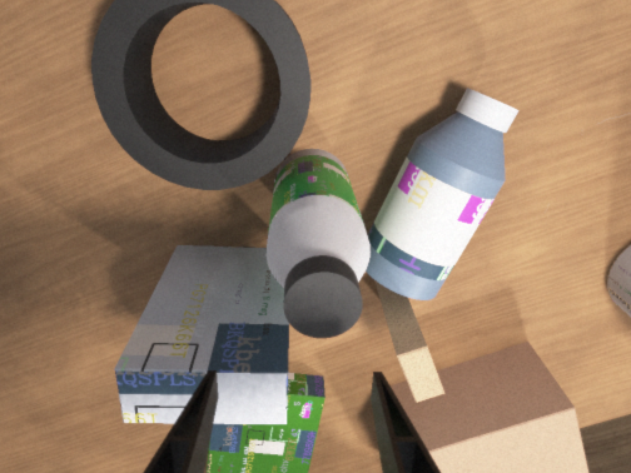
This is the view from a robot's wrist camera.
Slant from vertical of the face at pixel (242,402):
90°
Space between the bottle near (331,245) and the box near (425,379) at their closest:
2.0 inches
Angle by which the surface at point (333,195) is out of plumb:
0°
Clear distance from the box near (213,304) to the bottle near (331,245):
0.9 inches
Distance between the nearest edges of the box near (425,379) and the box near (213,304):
2.2 inches
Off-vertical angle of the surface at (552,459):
90°
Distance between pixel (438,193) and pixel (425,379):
4.0 inches
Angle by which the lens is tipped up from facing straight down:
26°
